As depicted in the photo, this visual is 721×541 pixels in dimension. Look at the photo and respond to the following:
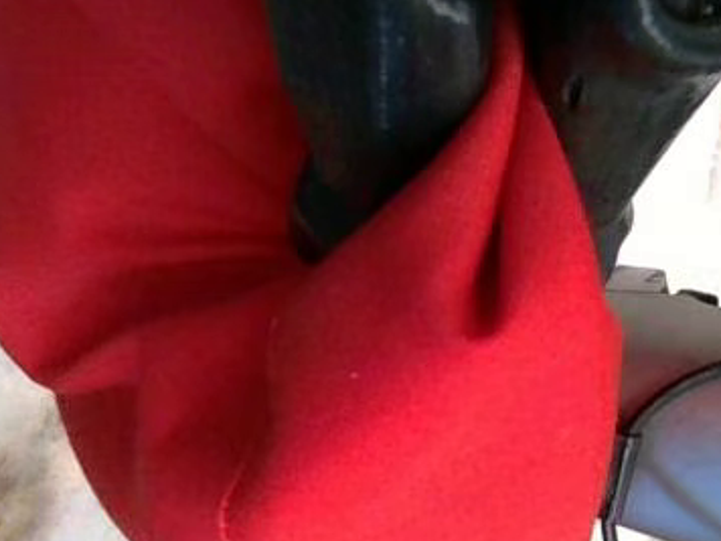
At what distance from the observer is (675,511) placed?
0.832 feet

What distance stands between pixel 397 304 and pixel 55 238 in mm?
70

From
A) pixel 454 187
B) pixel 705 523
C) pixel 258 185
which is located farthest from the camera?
pixel 705 523

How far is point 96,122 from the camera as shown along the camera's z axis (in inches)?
4.03

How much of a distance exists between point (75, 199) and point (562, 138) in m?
0.069

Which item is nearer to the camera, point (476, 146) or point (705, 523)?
point (476, 146)

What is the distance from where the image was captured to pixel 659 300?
0.905 feet

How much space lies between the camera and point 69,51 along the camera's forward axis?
98mm

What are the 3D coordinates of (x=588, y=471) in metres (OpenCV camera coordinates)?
(0.022, 0.020, 0.076)

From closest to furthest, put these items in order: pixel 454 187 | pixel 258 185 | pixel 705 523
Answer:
pixel 454 187 → pixel 258 185 → pixel 705 523

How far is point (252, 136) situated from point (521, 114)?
4.3cm

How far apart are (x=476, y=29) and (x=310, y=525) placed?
0.135 feet

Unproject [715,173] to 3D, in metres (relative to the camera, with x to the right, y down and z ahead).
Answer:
(0.454, -0.125, 0.993)

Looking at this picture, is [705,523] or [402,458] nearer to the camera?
[402,458]

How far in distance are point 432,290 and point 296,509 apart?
23mm

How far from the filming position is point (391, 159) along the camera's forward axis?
0.061 m

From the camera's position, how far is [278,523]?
6.7 cm

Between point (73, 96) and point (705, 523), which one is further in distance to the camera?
point (705, 523)

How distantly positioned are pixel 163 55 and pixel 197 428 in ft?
0.138

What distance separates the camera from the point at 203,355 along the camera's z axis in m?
0.092

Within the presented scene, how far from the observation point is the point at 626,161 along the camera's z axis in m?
0.065

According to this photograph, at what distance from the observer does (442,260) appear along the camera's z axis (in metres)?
0.057

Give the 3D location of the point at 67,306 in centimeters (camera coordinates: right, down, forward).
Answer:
(-4.1, 0.5, 11.7)
